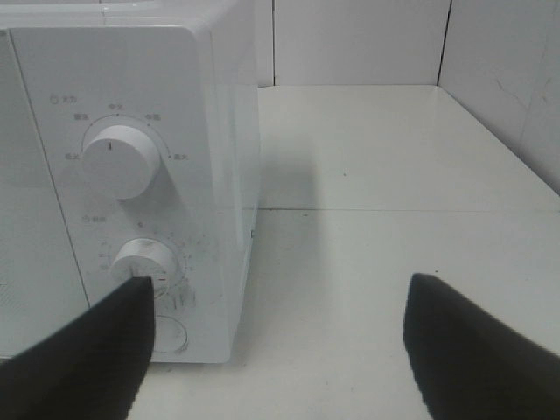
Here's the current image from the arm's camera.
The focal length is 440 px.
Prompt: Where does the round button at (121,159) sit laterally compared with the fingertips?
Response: From here, 8.1 centimeters to the left.

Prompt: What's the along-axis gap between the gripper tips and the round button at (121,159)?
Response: I'd say 12.2 centimeters.

